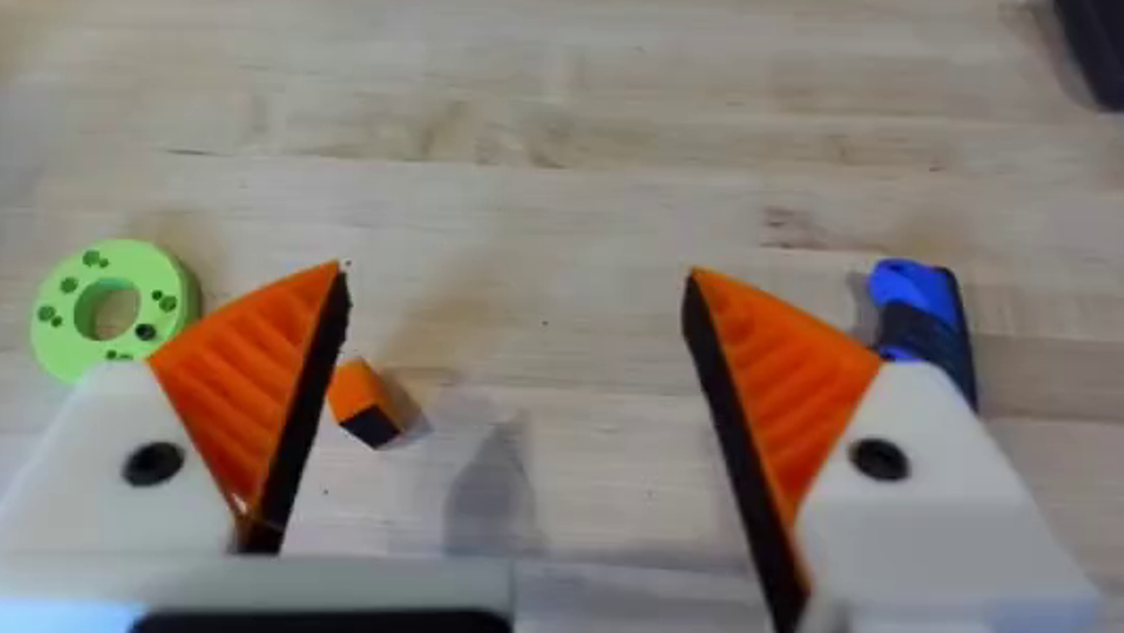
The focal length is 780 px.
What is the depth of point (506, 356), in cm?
43.4
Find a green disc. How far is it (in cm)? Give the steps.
Pixel: (123, 263)
Opposite edges: (30, 332), (191, 275)
Size in the image = √((191 - 30)² + (332 - 275)²) = 171 px
Real size ≈ 9.2 cm
Distance = focal length · real size / size in the image = 780 · 9.2 / 171 = 42.0 cm
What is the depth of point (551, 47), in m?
0.51
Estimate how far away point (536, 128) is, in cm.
48.5
